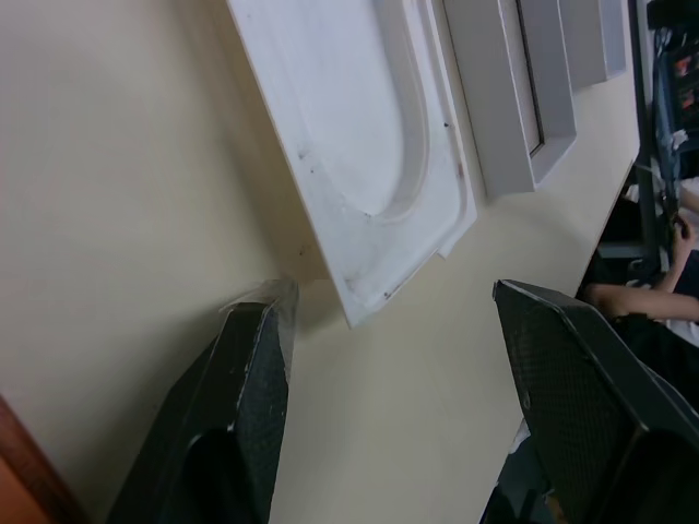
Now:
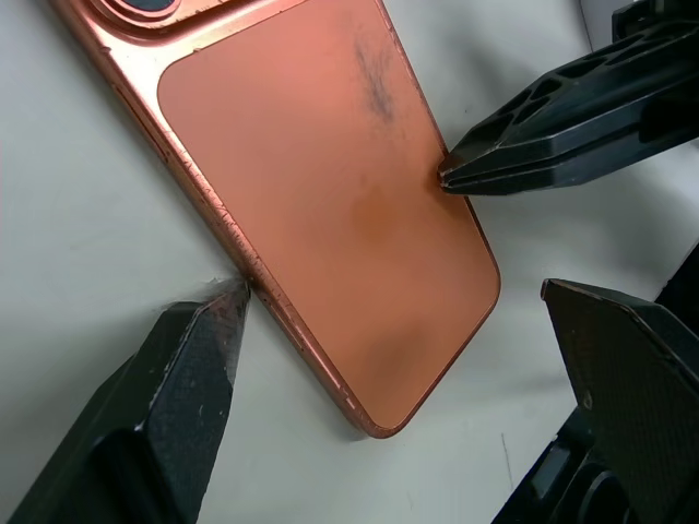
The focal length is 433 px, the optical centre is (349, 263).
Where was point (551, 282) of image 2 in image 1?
on the gripper
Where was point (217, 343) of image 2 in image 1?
on the gripper
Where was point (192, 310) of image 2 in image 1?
on the gripper
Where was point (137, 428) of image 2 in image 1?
on the gripper
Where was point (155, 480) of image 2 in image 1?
on the gripper
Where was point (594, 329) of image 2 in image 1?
on the gripper
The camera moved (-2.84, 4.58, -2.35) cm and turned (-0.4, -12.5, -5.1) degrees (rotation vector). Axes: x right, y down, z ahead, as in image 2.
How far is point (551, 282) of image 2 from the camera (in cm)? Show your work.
Same point in image 1: it moves with the camera, so can't triangulate
Estimated depth ≈ 9.8 cm
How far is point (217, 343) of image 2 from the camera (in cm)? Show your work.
Same point in image 1: it moves with the camera, so can't triangulate
Estimated depth ≈ 7.9 cm
